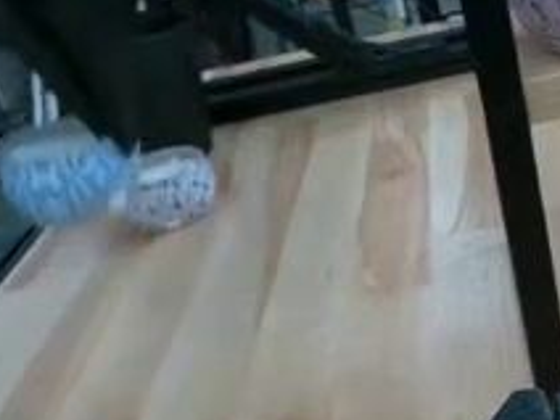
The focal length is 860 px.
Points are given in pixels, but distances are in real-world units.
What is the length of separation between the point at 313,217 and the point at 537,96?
335mm

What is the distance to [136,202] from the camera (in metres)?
0.578

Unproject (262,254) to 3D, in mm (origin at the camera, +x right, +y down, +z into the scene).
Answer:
(-7, 26, 513)

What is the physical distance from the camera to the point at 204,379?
0.412 meters

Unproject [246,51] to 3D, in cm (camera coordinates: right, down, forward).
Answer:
(-2.3, -13.4, 77.9)

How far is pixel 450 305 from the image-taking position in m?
0.402

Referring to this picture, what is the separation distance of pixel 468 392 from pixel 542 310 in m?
0.115

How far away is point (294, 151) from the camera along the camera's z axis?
2.131ft

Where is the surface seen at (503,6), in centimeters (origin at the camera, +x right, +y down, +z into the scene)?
(5.2, -4.8, 20.0)

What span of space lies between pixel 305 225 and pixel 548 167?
5.92 inches

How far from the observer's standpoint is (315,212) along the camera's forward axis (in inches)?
21.33

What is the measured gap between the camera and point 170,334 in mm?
462

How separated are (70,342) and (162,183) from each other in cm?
13.2

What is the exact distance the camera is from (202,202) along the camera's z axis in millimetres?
587

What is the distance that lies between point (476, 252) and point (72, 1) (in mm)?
218

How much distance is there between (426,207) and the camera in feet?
1.652

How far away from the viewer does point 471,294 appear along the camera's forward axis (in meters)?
0.405
